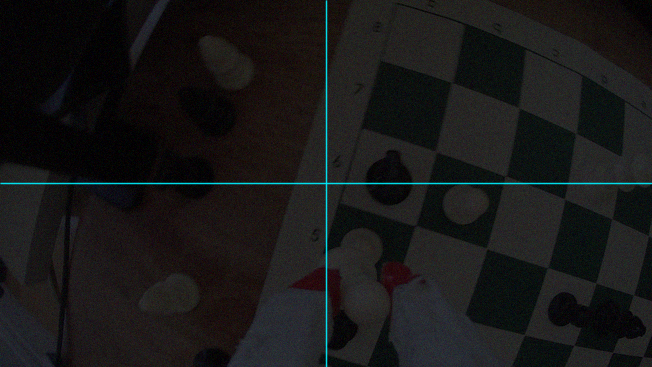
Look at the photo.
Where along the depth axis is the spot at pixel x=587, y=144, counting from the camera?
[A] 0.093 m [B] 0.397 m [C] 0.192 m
[C]
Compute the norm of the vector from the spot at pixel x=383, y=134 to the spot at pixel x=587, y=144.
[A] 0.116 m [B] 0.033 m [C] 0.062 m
[A]
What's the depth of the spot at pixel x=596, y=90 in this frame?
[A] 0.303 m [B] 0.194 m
[B]
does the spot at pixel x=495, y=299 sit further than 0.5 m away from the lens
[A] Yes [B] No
[B]
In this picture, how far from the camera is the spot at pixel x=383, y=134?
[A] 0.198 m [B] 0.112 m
[A]
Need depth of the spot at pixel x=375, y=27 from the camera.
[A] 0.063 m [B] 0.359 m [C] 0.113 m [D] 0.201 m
[D]
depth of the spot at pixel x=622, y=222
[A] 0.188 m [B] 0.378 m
[A]
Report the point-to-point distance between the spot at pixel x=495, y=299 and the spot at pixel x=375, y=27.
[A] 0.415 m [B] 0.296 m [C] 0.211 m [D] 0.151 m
[D]
